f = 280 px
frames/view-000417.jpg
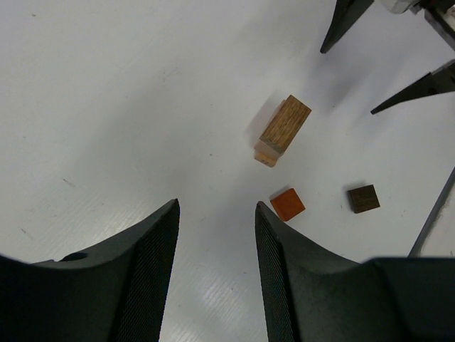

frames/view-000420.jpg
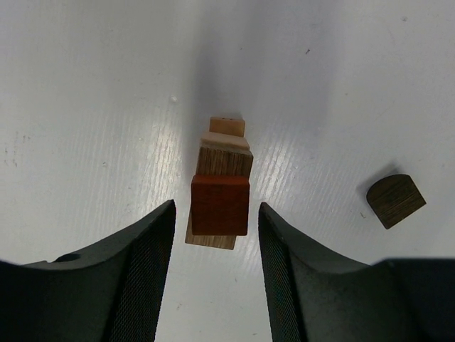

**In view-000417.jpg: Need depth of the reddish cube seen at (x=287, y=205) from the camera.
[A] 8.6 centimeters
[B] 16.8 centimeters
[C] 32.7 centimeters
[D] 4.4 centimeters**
[C]

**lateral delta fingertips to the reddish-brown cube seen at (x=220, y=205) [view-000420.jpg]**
Right: 0.3 centimeters.

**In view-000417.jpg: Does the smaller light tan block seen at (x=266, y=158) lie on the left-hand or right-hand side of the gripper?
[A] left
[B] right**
[B]

